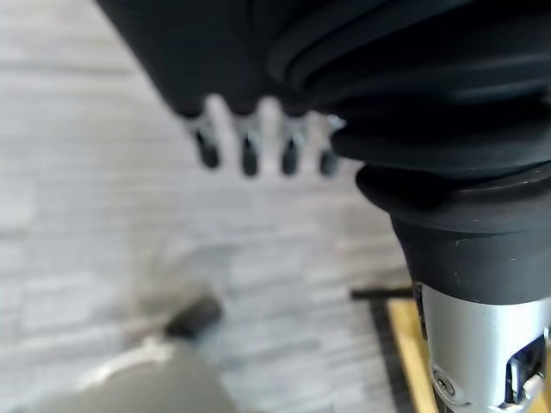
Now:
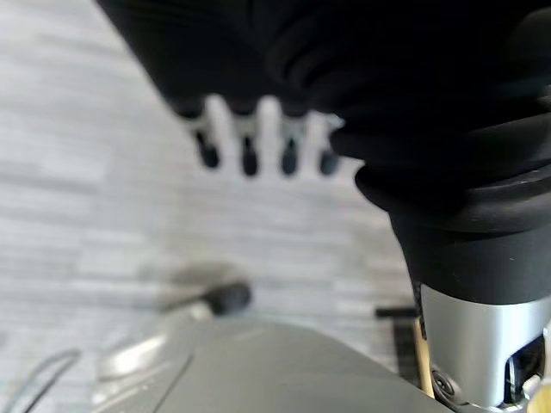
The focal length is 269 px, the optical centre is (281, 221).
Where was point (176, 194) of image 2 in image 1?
[117, 219]
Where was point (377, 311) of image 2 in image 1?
[352, 293]
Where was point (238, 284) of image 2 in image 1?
[207, 300]
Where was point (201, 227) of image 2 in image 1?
[154, 250]
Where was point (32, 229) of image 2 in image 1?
out of view
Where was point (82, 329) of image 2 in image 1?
[46, 387]
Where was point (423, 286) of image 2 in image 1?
on the gripper
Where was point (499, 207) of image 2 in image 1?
on the gripper
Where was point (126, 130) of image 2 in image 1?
[43, 157]
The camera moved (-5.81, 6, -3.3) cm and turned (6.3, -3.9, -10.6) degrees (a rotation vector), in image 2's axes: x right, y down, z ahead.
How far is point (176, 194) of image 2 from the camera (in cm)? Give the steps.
In image 1: (117, 219)
Lens distortion: small
With the camera's turn undone = (117, 219) rotated by (-6.3, 3.9, 10.6) degrees = (142, 221)
Disparity in x = 142 - 176 = -34 px
Pixels from centre = 142 - 281 = -139 px
Depth = (focal length * move right - pixels from centre * move ahead) / disparity = (269 * (-5.81) - (-139) * (-3.3)) / (-34) = (-1562.89 - 458.7) / (-34) = -2021.59 / (-34) = 59.5 cm
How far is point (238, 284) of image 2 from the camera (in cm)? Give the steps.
In image 1: (207, 300)
Lens distortion: small
With the camera's turn undone = (207, 300) rotated by (-6.3, 3.9, 10.6) degrees = (208, 318)
Disparity in y = 318 - 284 = 34 px
Pixels from centre = 318 - 221 = 97 px
Depth = (focal length * move down - pixels from centre * move ahead) / disparity = (269 * 6 - 97 * (-3.3)) / 34 = (1614 - (-320.1)) / 34 = 1934.1 / 34 = 56.9 cm
